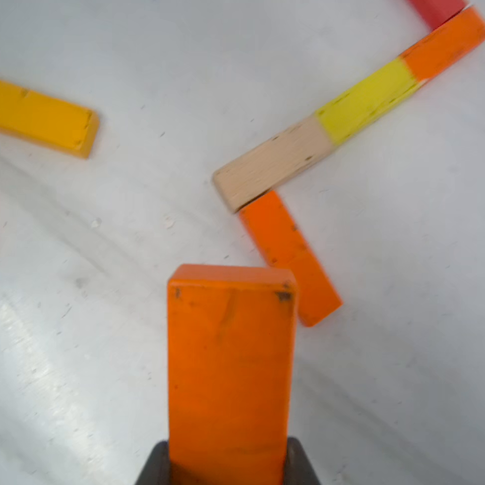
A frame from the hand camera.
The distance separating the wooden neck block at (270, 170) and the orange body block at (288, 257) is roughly 5.9 cm.
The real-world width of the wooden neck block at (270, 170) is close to 3.0 cm.
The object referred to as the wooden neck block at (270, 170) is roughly 9.1 cm long.
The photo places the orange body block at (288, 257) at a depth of 22.9 cm.
